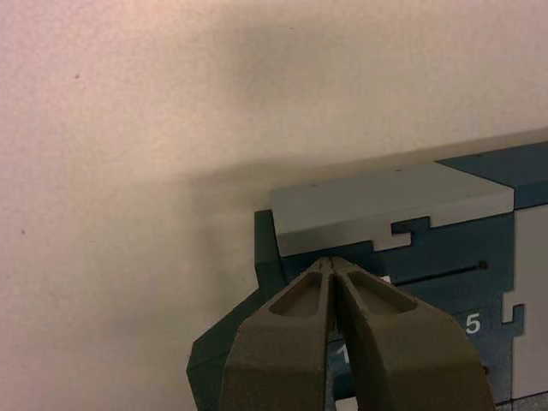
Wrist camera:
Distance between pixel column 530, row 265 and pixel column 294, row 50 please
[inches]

Around 6.4 in

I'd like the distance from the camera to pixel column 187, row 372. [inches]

Around 6.2 in

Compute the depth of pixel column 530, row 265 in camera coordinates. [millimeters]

Around 153 mm

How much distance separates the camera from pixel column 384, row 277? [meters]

Around 0.149 m

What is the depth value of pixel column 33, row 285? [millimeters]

Around 236 mm

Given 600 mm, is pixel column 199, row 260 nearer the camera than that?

Yes

